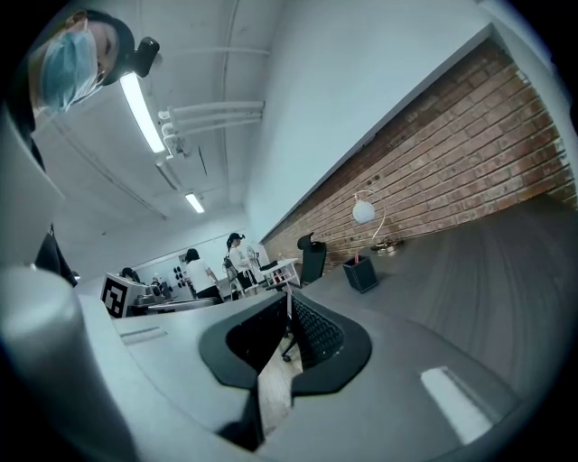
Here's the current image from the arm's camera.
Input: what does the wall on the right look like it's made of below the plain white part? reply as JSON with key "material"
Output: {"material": "brick"}
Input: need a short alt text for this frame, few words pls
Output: Fisheye gripper view of a workshop-style room
Input: Is it more than 100 cm from the camera to the holder at pixel (363, 274)?
Output: No
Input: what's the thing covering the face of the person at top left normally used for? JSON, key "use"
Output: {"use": "covering the nose and mouth to limit the spread of germs or dust"}
Input: Work out how far the surface at (389, 335) is from the camera's viewpoint.
Output: 22 cm
Input: How far is the surface at (337, 194) from me, looking through this camera?
Output: 115 cm
